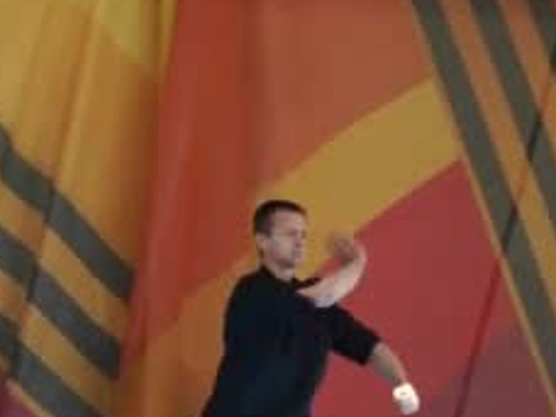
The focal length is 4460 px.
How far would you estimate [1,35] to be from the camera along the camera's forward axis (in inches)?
688

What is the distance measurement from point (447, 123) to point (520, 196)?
0.51 metres

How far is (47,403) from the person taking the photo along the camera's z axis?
1753 cm

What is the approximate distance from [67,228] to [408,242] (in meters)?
1.79

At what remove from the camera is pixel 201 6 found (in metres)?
17.8

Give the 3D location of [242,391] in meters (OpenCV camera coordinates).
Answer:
(-0.12, 0.62, 15.09)

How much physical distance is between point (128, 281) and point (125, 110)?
682 millimetres

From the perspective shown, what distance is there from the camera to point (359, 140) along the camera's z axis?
1857 cm

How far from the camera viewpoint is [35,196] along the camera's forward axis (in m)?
17.6

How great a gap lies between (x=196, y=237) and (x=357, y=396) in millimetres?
1152

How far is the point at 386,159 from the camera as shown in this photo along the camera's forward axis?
61.3 feet

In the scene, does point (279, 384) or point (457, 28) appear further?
point (457, 28)

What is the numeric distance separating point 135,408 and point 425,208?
191 centimetres

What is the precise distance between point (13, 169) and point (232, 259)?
1.10 metres

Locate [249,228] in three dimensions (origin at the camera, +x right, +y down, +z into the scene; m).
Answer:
(-0.11, 0.08, 18.13)

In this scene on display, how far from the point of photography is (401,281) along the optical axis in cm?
1870

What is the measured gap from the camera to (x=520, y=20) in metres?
19.2

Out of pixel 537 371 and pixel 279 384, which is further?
pixel 537 371

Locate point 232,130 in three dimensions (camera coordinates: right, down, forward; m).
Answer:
(-0.18, -0.32, 18.09)

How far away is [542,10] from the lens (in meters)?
19.2

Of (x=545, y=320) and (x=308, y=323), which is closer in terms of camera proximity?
(x=308, y=323)
